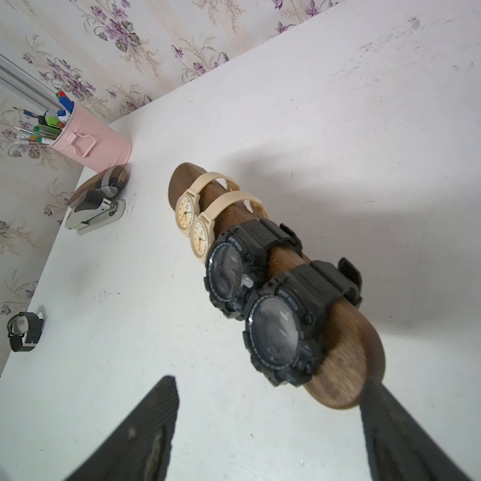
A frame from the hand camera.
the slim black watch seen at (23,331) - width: 7.0cm
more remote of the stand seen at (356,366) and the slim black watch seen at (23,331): The slim black watch
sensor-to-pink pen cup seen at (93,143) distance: 50.7cm
